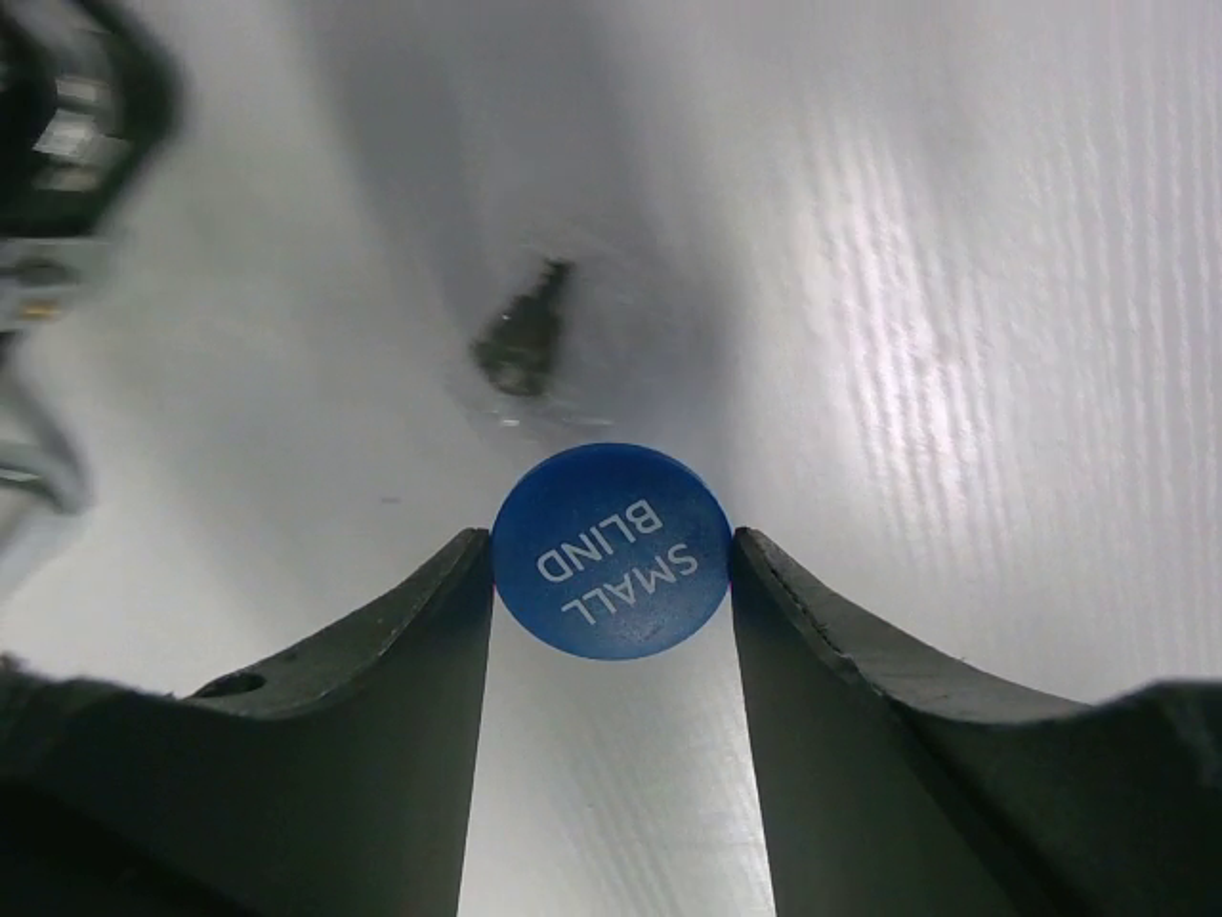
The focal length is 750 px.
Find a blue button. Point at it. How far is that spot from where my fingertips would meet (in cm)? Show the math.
Where the fingertips would meet: at (613, 547), depth ≈ 14.9 cm
Blue button: at (608, 535), depth ≈ 13.9 cm
Forward = object depth − fingertip depth = 13.9 − 14.9 = -1.0 cm
Right of the fingertips ≈ -0.1 cm
Down from the fingertips ≈ -0.3 cm
Straight-line distance = √(forward² + right² + down²) = √((-1.0)² + (-0.1)² + (-0.3)²) = 1.0 cm
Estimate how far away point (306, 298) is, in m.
0.170
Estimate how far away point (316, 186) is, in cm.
16.1
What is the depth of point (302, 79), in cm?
15.4
